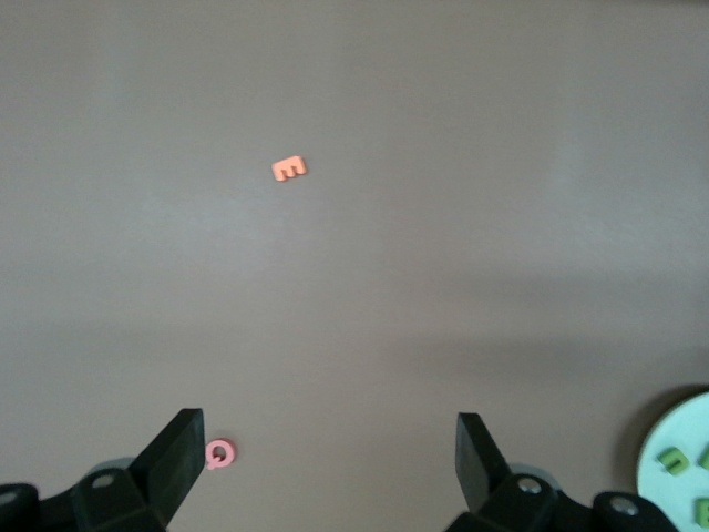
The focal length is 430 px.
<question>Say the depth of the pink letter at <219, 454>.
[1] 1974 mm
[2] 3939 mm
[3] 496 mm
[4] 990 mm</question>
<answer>3</answer>
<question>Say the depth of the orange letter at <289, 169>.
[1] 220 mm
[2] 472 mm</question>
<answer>2</answer>
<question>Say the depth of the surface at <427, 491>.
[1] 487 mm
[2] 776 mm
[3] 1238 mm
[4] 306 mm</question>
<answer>1</answer>
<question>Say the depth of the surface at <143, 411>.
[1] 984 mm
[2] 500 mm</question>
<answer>2</answer>
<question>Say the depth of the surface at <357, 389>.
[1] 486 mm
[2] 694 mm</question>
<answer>1</answer>
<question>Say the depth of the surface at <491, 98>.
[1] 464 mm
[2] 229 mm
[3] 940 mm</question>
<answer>1</answer>
